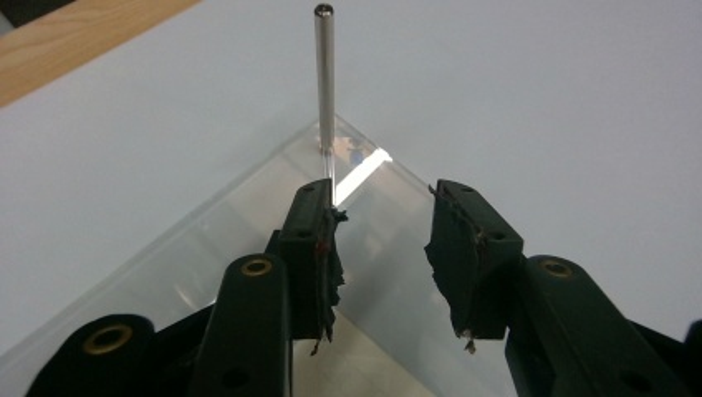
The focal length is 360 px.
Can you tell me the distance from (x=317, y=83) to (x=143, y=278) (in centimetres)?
12.3

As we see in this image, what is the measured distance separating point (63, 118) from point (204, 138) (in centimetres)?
7.3

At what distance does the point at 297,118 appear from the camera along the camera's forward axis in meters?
0.179

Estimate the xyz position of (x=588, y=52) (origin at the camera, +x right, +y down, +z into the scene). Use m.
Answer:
(0.138, -0.085, 0.207)

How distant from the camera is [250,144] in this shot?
17.0cm

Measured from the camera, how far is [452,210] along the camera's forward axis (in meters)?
0.090

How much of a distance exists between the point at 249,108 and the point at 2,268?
0.392 feet

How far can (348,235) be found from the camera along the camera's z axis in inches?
5.86

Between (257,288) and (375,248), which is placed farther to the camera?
(375,248)

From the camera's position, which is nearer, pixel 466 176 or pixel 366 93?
pixel 466 176

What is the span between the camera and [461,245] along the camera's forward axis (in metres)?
0.084

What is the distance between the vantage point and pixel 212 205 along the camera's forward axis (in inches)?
6.08

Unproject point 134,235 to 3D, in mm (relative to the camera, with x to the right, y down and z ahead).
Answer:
(-89, 15, 147)

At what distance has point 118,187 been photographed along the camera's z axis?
0.518 feet

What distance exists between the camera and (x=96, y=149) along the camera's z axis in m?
0.167

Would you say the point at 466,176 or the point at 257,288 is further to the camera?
the point at 466,176

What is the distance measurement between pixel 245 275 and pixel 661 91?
9.30 inches

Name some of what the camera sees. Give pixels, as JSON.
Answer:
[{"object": "slim metal pin", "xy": [325, 78]}]
